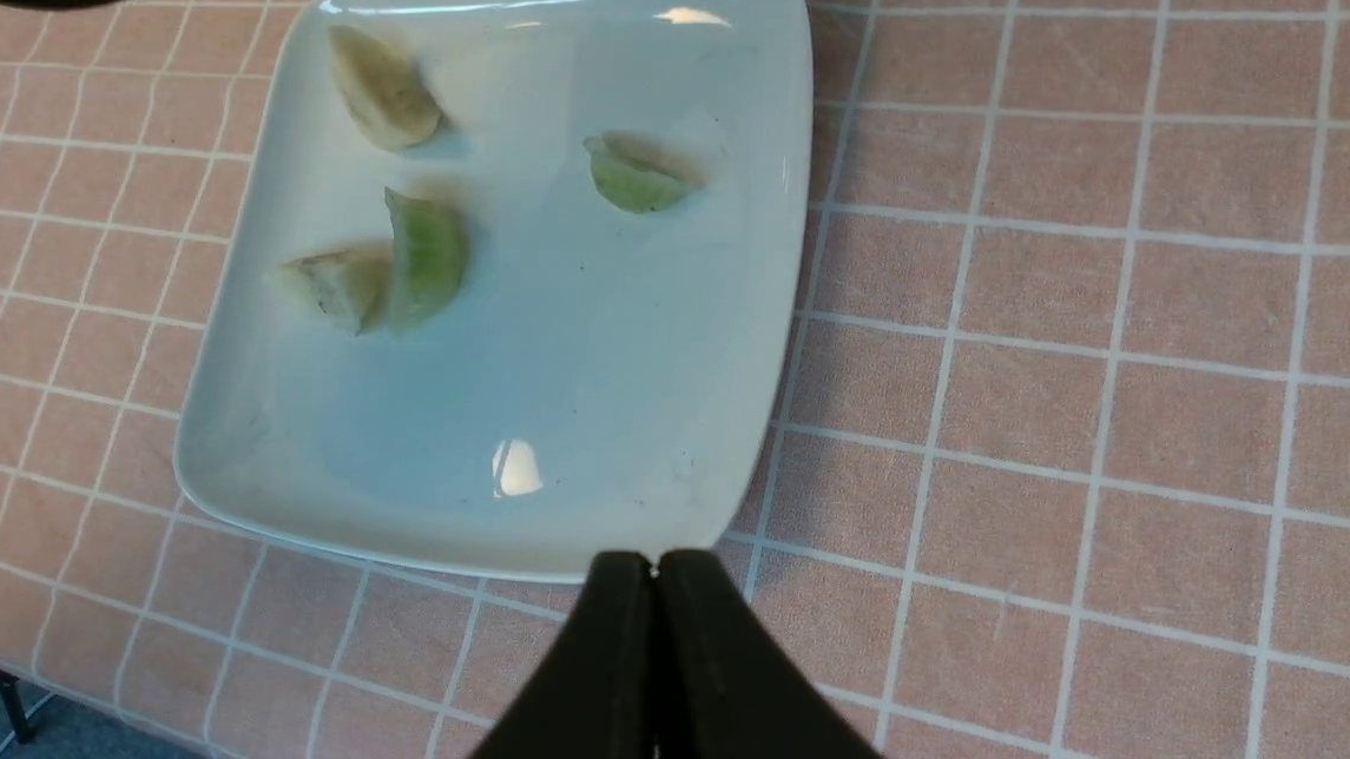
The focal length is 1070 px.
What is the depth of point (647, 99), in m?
0.402
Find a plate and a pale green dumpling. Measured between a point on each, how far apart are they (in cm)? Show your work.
Plate: pixel (519, 439), depth ≈ 38.3 cm
Pale green dumpling: pixel (430, 248), depth ≈ 40.1 cm
Gap across the image ≈ 7.8 cm
Depth gap = 40.1 - 38.3 = 1.8 cm
Total distance = sqrt(gap across the image^2 + depth gap^2) = sqrt(7.8^2 + 1.8^2) = 8.0 cm
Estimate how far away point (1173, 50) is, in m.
0.343
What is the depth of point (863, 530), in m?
0.333
